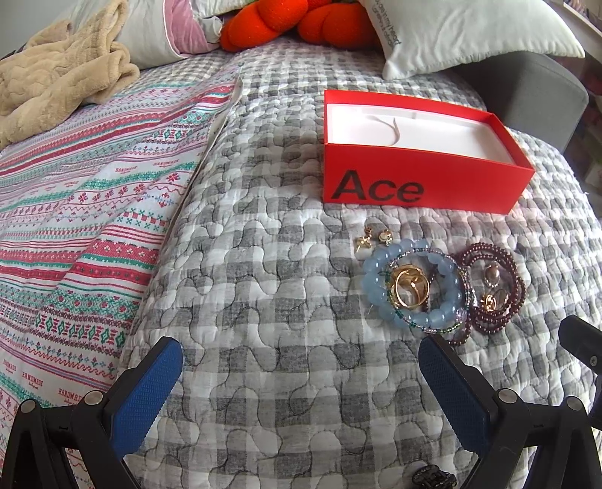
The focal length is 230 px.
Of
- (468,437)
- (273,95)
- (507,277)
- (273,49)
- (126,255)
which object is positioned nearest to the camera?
(468,437)

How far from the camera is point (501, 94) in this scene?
32.0cm

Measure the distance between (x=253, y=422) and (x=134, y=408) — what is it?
3.26 inches

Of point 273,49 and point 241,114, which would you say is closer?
point 241,114

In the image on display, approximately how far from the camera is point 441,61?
335 mm

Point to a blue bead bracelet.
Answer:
(412, 288)

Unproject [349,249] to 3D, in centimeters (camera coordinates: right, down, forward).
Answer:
(3.3, -0.2, 19.4)

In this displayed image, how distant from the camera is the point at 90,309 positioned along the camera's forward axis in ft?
0.72

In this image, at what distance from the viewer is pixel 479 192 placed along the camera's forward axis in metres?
0.19

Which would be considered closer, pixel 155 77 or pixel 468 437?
pixel 468 437

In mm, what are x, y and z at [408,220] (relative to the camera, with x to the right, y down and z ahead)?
(84, -26, 208)

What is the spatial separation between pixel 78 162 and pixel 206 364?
0.51 metres

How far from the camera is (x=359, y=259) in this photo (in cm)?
18.9

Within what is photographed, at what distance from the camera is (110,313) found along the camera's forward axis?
8.62 inches

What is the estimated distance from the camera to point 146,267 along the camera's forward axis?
25.7cm

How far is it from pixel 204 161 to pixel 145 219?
0.310 feet

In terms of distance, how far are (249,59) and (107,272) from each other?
0.52 meters

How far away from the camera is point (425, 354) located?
0.10m
